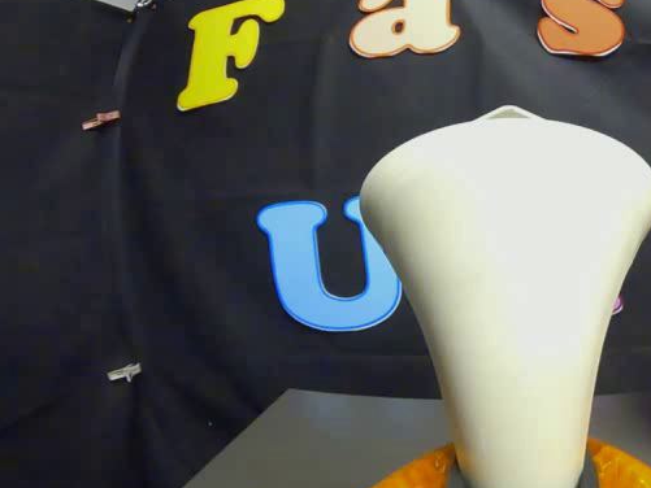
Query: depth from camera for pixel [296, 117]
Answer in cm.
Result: approximately 88.3 cm
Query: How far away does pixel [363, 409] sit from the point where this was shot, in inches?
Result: approximately 20.0 in
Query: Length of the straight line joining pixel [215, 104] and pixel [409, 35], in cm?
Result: approximately 46.7 cm
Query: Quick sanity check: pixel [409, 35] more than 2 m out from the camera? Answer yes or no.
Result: no
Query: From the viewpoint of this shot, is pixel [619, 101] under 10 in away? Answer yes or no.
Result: no
